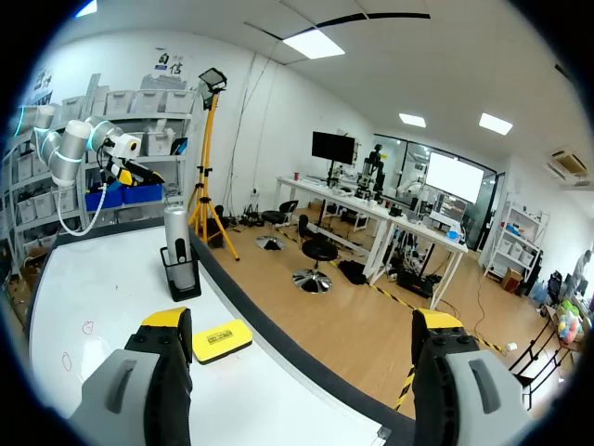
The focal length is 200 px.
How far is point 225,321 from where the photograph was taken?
33.5 cm

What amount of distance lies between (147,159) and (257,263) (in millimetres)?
1535

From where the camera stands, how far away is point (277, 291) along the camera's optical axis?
1.606m

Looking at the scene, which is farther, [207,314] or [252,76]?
[252,76]

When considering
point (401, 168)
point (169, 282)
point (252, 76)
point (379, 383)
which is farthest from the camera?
point (401, 168)

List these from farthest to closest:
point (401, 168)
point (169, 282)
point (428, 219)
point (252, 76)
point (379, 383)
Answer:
point (401, 168) → point (252, 76) → point (428, 219) → point (379, 383) → point (169, 282)

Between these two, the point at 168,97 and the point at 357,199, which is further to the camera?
the point at 357,199

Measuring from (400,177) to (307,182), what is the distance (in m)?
4.000

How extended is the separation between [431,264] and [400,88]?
296.4 centimetres

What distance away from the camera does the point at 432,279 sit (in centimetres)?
208.0

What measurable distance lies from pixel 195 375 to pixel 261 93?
3.161 m

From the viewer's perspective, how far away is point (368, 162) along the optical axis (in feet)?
11.759

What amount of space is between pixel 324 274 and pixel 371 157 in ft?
9.094

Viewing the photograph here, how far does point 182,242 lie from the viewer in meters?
0.328

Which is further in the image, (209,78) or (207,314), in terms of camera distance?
(209,78)

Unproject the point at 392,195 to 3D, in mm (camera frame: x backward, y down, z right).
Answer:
(-3169, -561, 1589)

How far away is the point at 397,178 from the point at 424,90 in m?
3.306

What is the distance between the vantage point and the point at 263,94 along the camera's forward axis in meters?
2.421

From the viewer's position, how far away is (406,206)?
268.8 cm

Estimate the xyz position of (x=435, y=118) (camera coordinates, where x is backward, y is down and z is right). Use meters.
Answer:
(-2.922, -2.286, 2.808)

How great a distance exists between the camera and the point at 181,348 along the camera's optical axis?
0.058 m

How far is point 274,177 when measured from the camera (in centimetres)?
319.3

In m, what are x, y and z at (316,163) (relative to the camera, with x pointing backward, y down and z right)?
(-3.828, -1.306, 0.284)
